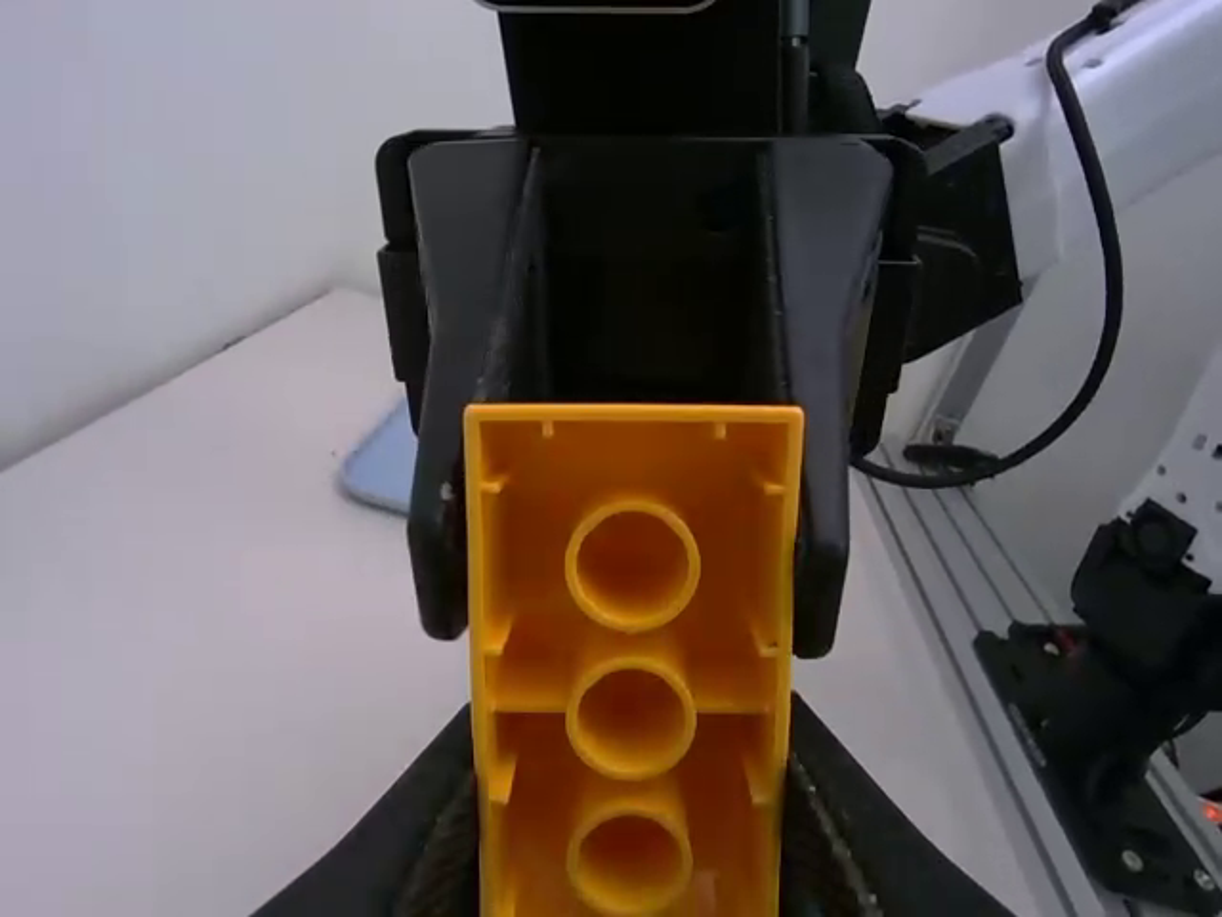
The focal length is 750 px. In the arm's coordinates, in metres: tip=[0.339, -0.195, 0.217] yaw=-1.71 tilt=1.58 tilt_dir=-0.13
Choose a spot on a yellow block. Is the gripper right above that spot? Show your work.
Yellow block: at (634, 526)
Spot straight below the gripper: (631, 736)
Gap right in the picture ≈ -0.008 m
Gap up in the picture ≈ -0.004 m
Picture right, in the arm's axes = (cos(yaw), sin(yaw)) = (cos(-1.71), sin(-1.71)) = (-0.139, -0.990)
Picture up, in the arm's axes = (-sin(yaw), cos(yaw)) = (0.990, -0.139)
Move = gap right × picture right + gap up × picture up = -0.008 × (-0.139, -0.990) + (-0.004) × (0.990, -0.139) = (-0.003, 0.008) m
New position = tip + move = (0.339, -0.195) + (-0.003, 0.008) = (0.336, -0.187) m
Length of the move = √((-0.003)² + 0.008²) = 0.009 m
Lined up (within 0.02 m)? 0.009 < 0.02, so yes
